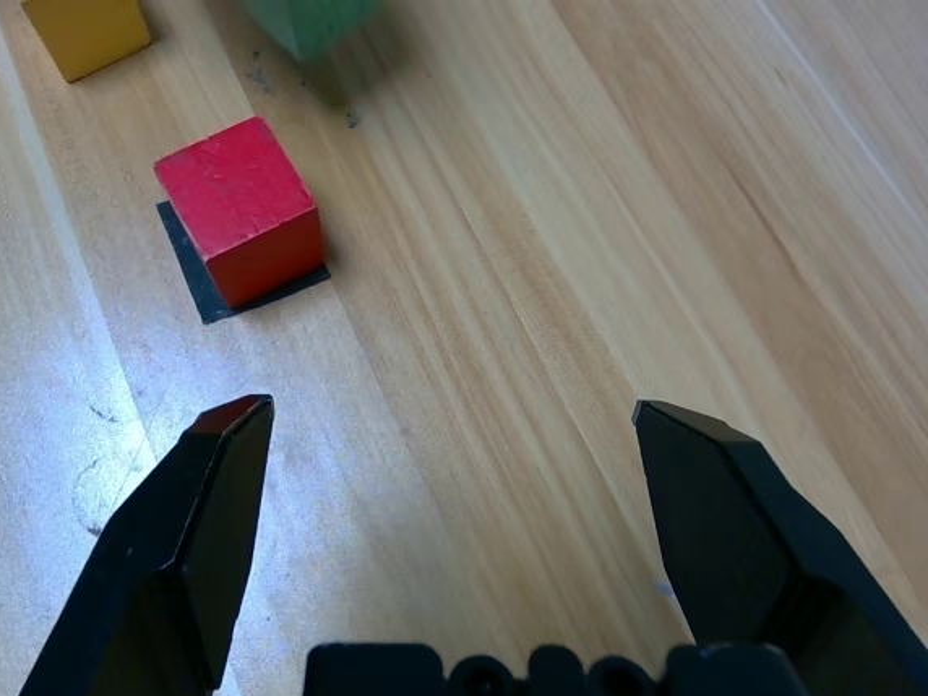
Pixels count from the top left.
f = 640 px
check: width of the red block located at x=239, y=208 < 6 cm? yes
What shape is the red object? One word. Cube
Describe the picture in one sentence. A black two-fingered gripper is open above a wooden surface with a red block on a dark square patch, and yellow and green blocks partly visible at the top edge.
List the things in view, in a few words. Red, yellow and green blocks, dark patch, black gripper, wooden surface
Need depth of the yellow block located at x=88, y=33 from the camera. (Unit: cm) 24.4 cm
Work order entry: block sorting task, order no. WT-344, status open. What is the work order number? WT-344
